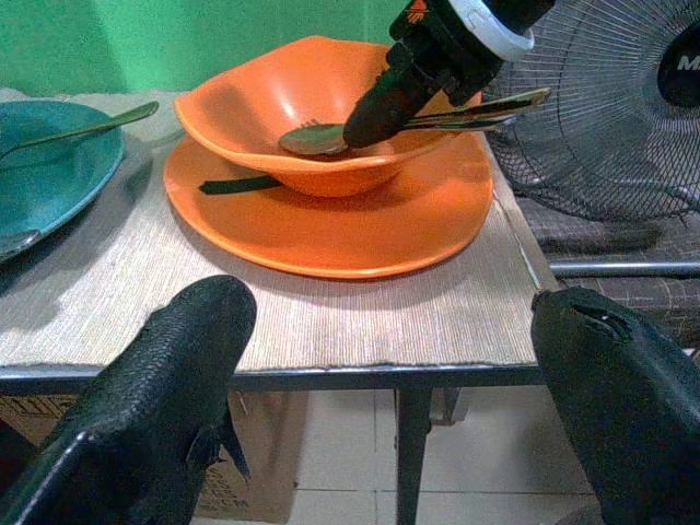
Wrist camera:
Q1. How far from the camera would you say the fan @ (625, 111) is? I need it in m.
A1. 0.492

Q2. Can you see whether the point at (131, 199) or the point at (455, 314) is farther from the camera?
A2. point at (131, 199)

Q3. Which is closer to where the photo was taken from, the point at (400, 209) or the point at (194, 318)?
A3. point at (194, 318)

Q4. Say whether the point at (249, 49) sits closer to the lens than the point at (277, 456) does.
A4. yes

